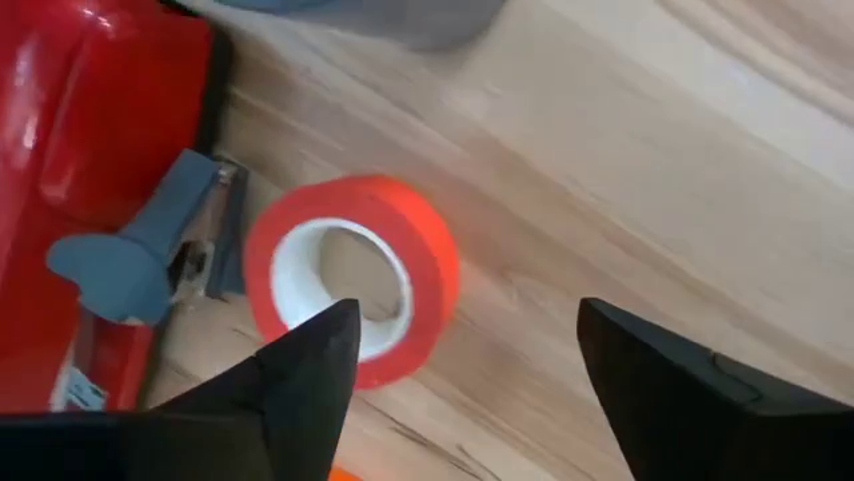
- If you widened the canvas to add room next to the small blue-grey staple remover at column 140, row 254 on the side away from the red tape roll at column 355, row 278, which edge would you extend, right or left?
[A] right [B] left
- B
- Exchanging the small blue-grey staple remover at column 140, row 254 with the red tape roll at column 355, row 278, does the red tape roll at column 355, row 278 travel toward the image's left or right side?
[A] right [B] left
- B
